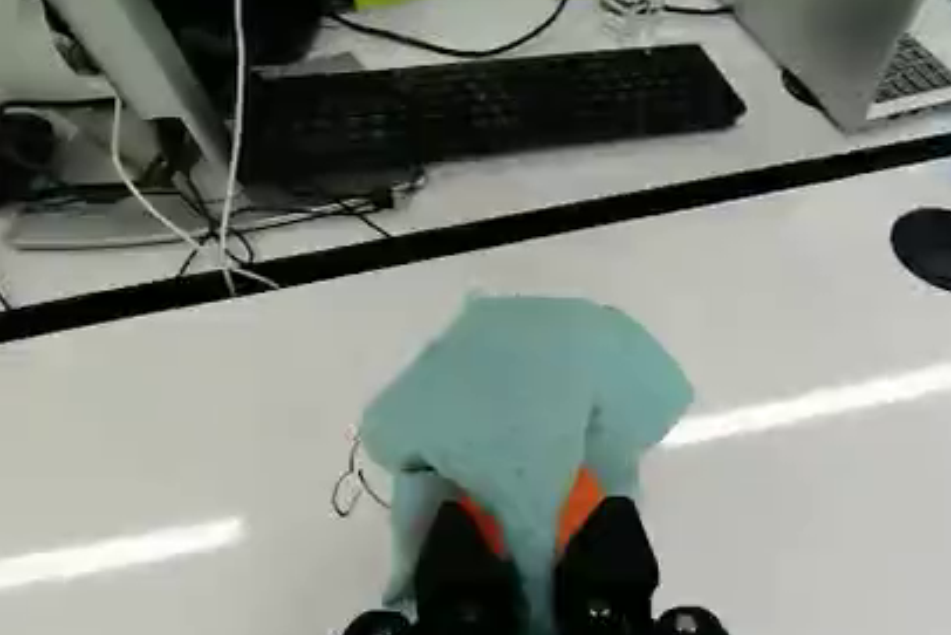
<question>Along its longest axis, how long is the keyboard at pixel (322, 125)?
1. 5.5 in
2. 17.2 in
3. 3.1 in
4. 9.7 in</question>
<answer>2</answer>
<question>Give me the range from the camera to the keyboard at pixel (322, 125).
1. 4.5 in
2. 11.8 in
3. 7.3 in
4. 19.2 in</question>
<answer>4</answer>
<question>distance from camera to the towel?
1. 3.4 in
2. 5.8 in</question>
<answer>2</answer>
